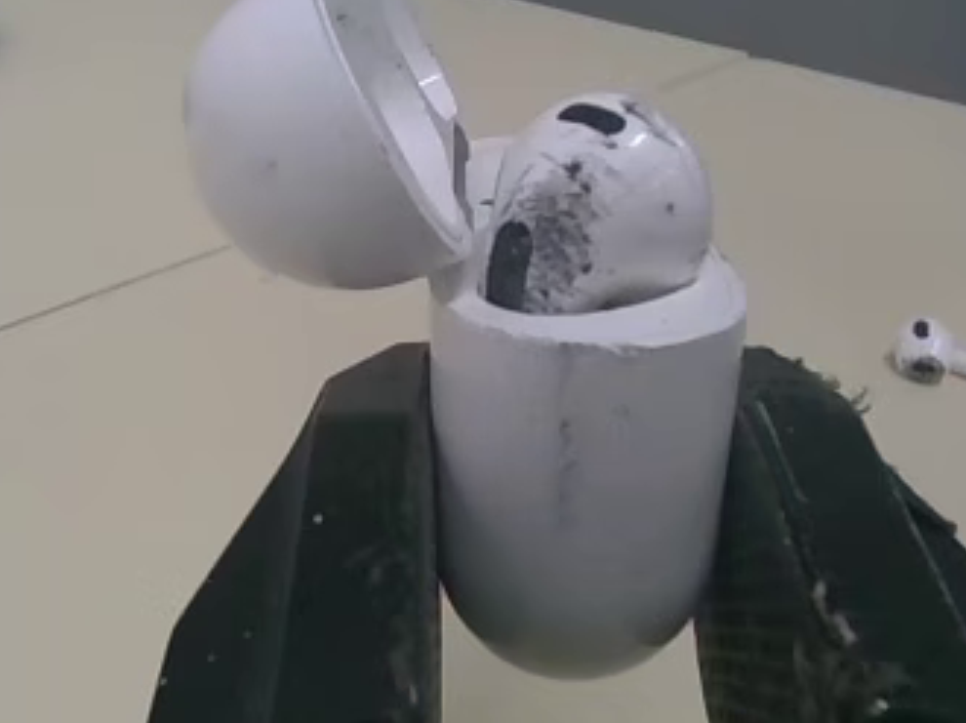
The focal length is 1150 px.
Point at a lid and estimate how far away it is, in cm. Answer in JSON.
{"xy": [326, 141], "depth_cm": 6.8}
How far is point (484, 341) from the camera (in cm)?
7.0
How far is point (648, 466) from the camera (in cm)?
7.1
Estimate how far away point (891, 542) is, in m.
0.066
